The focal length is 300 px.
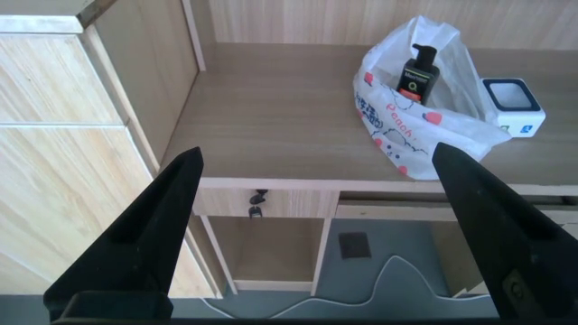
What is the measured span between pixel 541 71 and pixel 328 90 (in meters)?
0.517

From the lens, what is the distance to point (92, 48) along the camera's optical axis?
32.7 cm

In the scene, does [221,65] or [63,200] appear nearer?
[63,200]

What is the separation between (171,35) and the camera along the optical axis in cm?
51.5

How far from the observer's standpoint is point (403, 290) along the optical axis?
3.285 ft

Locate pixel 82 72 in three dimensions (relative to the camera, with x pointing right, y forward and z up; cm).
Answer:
(-23.3, 33.7, 11.1)

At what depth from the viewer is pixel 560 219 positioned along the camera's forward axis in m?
0.589

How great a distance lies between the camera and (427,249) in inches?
42.42

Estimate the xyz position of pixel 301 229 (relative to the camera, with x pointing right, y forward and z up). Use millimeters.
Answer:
(45, 1001, -202)

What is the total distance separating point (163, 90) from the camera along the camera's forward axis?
49.2 centimetres

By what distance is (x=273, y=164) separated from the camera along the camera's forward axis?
19.47 inches

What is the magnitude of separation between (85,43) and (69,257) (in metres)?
0.596

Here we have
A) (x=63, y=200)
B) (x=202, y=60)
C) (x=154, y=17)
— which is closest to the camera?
(x=154, y=17)

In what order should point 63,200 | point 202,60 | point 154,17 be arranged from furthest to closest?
1. point 202,60
2. point 63,200
3. point 154,17

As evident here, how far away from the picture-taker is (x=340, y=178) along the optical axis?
478 mm

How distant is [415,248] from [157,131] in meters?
0.970

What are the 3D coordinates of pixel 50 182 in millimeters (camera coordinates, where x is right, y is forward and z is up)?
(-390, 487, -21)

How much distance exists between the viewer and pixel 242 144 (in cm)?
52.2

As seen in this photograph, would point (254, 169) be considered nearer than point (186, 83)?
Yes

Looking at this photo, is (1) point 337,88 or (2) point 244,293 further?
(2) point 244,293

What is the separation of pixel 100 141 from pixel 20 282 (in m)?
0.732

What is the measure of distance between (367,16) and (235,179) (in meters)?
0.501

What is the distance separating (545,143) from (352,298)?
69.8 cm
